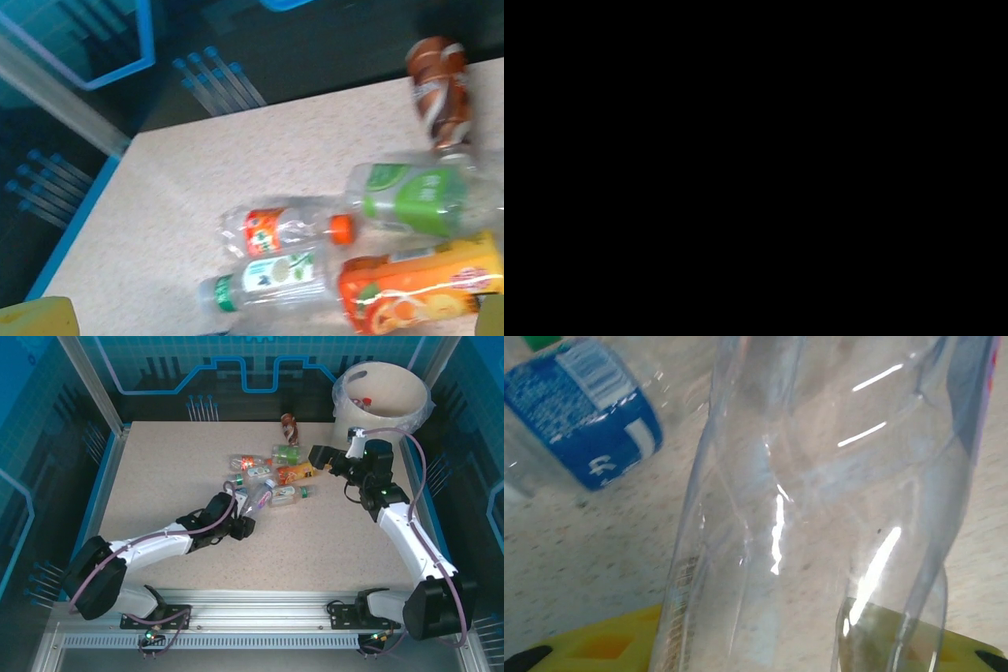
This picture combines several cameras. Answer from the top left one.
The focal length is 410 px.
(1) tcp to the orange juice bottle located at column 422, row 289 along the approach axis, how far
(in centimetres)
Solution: 16.0 centimetres.
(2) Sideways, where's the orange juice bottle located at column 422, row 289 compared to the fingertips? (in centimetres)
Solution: Right 11.2 centimetres.
